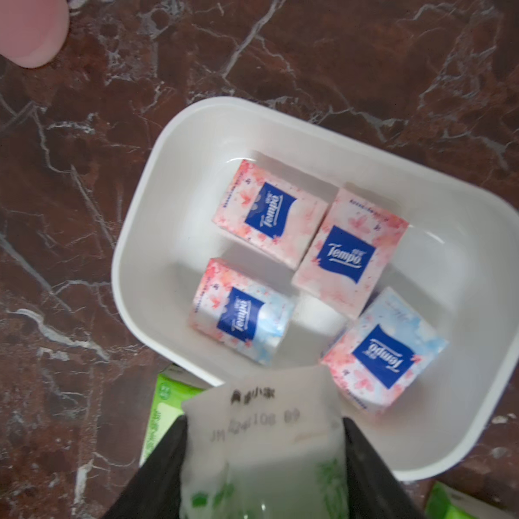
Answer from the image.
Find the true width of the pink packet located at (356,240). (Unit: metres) I'd estimate 0.051 m.
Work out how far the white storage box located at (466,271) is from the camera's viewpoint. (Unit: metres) 0.209 m or so.
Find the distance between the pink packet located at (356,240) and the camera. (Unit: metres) It's 0.203 m away.
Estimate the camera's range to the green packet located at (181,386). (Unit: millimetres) Depth: 232 mm.
